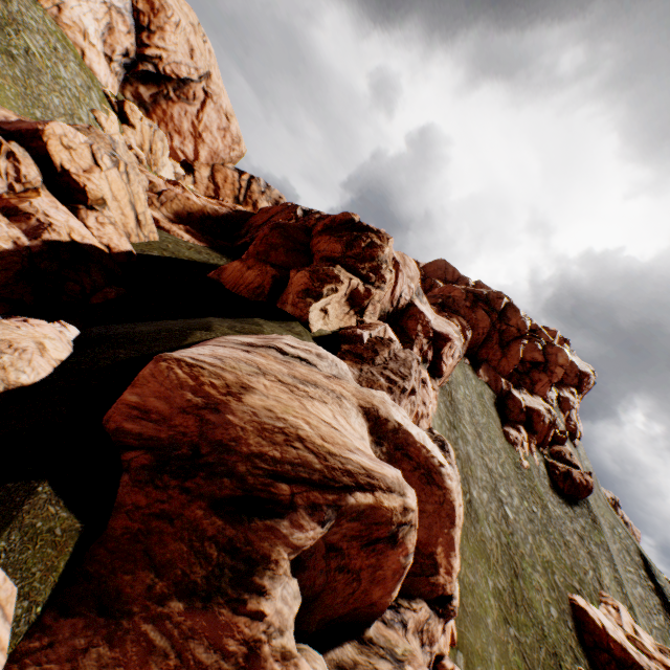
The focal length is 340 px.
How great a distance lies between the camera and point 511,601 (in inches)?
1119

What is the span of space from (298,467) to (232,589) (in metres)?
1.61

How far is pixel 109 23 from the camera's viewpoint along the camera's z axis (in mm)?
44531

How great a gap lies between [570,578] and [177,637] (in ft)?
163

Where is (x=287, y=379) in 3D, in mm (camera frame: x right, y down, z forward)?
(-999, 933, 7027)

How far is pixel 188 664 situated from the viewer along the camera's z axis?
3.24 m

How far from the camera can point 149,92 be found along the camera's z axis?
54344 millimetres

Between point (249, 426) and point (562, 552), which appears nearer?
point (249, 426)

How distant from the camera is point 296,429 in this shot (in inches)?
213

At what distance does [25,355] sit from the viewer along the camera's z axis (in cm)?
694

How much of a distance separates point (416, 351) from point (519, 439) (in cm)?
3062

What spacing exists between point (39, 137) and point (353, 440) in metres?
26.7

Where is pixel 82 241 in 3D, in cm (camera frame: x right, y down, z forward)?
(-1486, -551, 1969)

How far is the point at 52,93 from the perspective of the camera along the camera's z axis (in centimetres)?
3167

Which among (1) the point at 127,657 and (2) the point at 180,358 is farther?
(2) the point at 180,358

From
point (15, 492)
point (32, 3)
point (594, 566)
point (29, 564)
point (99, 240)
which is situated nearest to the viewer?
point (29, 564)

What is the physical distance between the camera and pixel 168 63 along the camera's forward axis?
52000 millimetres

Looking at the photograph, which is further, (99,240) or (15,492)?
(99,240)

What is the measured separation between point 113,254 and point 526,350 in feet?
211

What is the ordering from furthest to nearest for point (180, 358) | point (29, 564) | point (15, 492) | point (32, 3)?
point (32, 3)
point (180, 358)
point (15, 492)
point (29, 564)

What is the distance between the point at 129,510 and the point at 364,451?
345 cm

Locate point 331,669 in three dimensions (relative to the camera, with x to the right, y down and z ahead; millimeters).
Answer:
(-55, 5043, 5051)

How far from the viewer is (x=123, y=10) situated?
4559 cm
